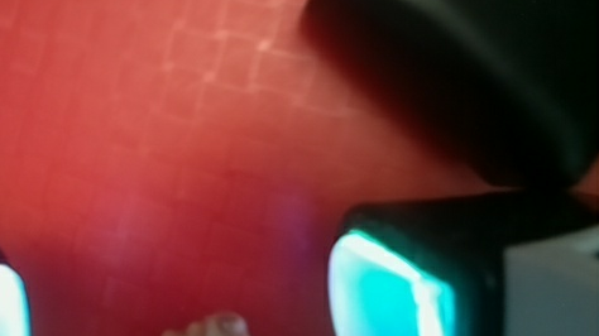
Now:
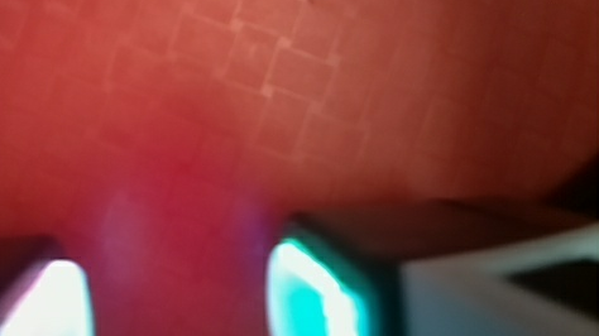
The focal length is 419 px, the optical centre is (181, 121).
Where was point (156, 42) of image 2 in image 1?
out of view
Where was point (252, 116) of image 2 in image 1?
out of view
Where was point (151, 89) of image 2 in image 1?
out of view
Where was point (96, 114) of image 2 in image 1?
out of view
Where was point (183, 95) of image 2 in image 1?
out of view
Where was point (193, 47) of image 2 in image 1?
out of view
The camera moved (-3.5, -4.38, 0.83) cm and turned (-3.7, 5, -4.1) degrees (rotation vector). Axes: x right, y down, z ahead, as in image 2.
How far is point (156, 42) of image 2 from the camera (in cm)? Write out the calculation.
In image 1: out of view, so can't triangulate
Depth ≈ 7.1 cm
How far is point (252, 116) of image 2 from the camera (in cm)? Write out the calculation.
In image 1: out of view, so can't triangulate
Depth ≈ 7.1 cm
